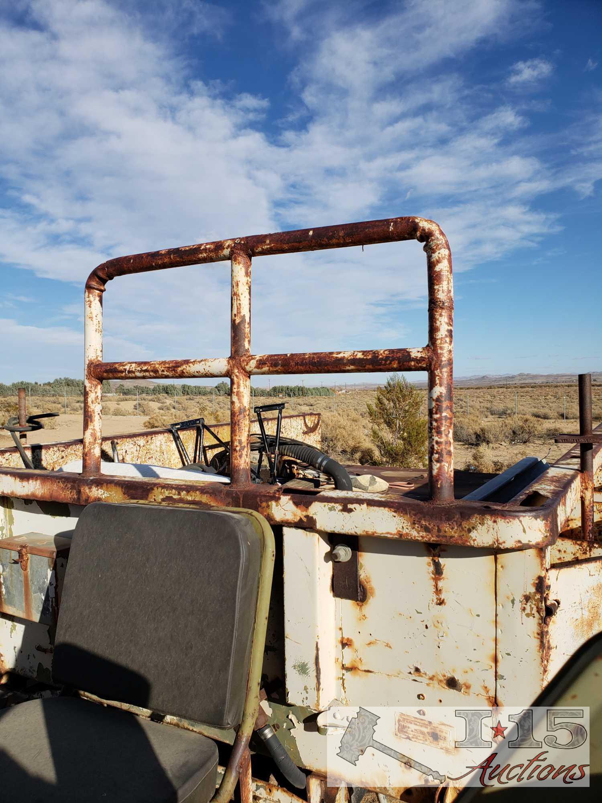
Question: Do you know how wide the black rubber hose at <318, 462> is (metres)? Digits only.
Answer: 0.06

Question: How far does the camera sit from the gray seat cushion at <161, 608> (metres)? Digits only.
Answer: 1.25

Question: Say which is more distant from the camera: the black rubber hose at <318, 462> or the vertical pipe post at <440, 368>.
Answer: black rubber hose

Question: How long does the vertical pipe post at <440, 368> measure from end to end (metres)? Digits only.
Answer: 0.58

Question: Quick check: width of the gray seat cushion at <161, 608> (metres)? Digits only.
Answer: 0.42

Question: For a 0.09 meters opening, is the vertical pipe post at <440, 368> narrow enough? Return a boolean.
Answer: True

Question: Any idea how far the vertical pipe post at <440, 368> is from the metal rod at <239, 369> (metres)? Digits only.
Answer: 0.49

